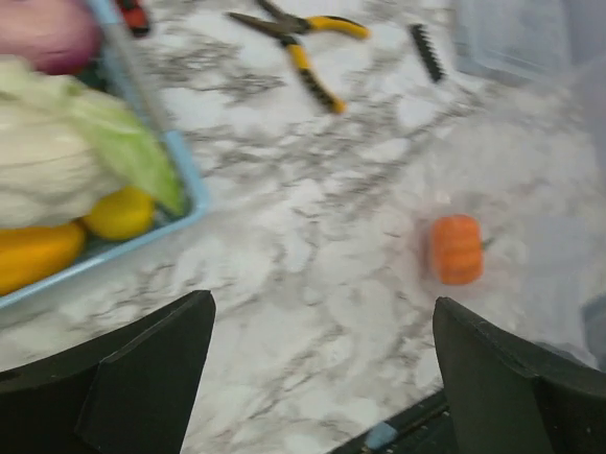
In this picture, how far from the camera is the purple-pink onion in millimetres? Just the number.
254

How far in front of the end effector tip, along its axis, is the yellow fruit at (121, 216) in millimetres? Just the number.
125

Would the gripper have to move left or right to meet the blue perforated basket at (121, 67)?
left

